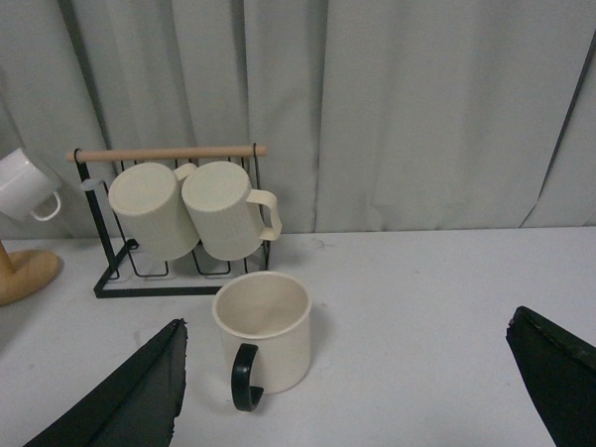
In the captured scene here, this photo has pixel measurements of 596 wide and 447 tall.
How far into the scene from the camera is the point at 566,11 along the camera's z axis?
44.3 centimetres

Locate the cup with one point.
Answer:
(265, 330)

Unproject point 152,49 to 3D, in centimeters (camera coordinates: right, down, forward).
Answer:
(-17.6, -21.1, 47.9)

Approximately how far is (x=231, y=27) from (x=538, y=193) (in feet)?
1.600

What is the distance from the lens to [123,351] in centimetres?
43.6

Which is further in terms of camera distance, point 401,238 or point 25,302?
point 401,238

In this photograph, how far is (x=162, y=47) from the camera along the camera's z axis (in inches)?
18.92

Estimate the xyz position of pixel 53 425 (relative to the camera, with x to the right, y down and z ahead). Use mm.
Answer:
(-43, 36, 68)

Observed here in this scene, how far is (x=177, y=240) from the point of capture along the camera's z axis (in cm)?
46.2

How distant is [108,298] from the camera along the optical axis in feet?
1.687

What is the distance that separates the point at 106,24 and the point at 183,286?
0.334m

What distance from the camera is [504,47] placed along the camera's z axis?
467 millimetres

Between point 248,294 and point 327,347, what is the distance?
106mm

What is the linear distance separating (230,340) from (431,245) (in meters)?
0.372

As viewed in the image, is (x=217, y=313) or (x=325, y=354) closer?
(x=217, y=313)

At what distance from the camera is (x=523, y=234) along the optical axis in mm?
617

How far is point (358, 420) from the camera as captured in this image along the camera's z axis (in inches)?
13.97

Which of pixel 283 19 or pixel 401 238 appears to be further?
pixel 401 238
